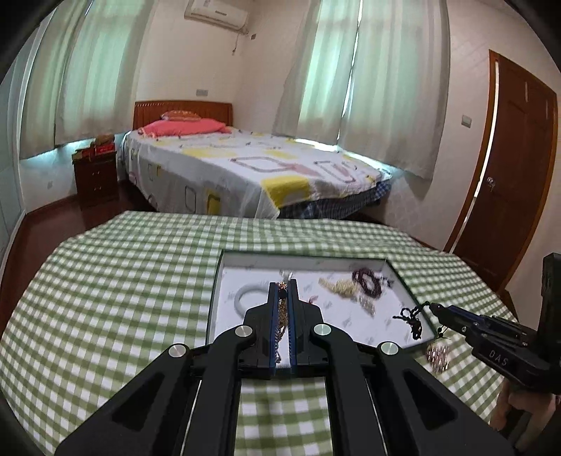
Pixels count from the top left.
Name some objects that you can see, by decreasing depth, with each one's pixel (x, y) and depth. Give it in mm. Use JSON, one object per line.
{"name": "red pillow", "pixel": [160, 128], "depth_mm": 1604}
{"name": "bed", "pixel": [238, 173], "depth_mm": 664}
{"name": "white tray", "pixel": [236, 270], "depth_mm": 372}
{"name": "white ring bangle", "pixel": [263, 287], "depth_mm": 342}

